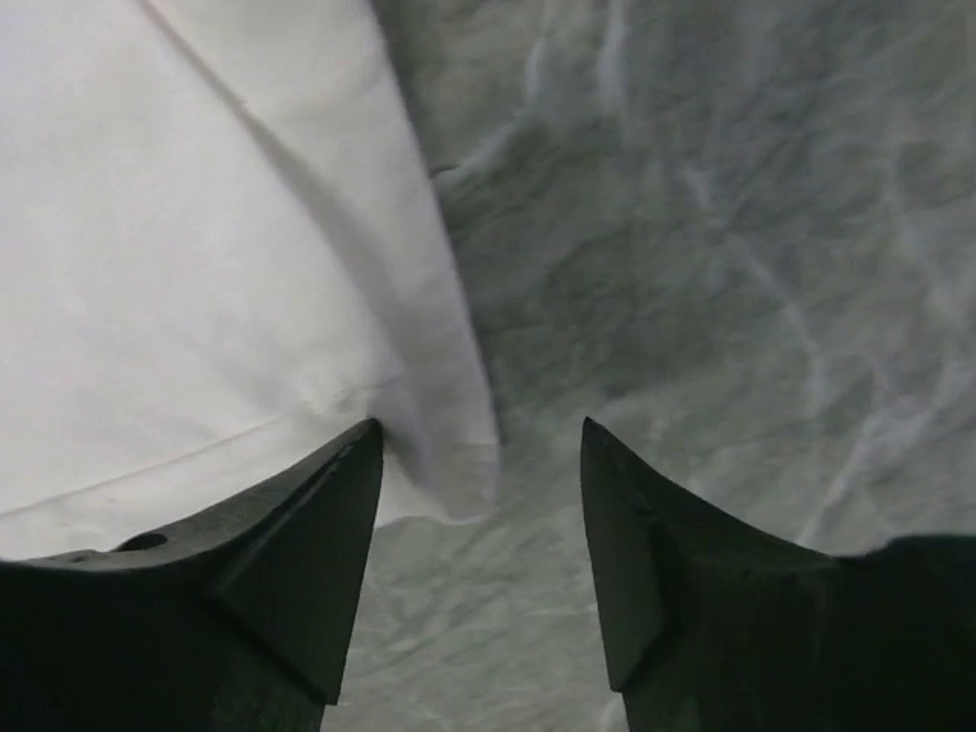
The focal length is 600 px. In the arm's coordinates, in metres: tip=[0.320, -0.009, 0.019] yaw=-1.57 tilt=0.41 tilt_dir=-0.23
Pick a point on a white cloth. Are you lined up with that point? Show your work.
White cloth: at (229, 278)
Going straight down, the gripper lands at: (477, 416)
Offset right in the image ≈ -0.054 m
Offset up in the image ≈ 0.041 m
Image right, in the arm's axes = (cos(yaw), sin(yaw)) = (cos(-1.57), sin(-1.57)) = (0.001, -1.000)
Image up, in the arm's axes = (-sin(yaw), cos(yaw)) = (1.000, 0.001)
Move = offset right · image right + offset up · image up = -0.054 · (0.001, -1.000) + 0.041 · (1.000, 0.001) = (0.041, 0.054) m
Goal = tip + move = (0.320, -0.009) + (0.041, 0.054) = (0.361, 0.045) m
Distance to move = √(0.041² + 0.054²) = 0.068 m
Lined up (within 0.02 m)? 0.068 ≥ 0.02, so no
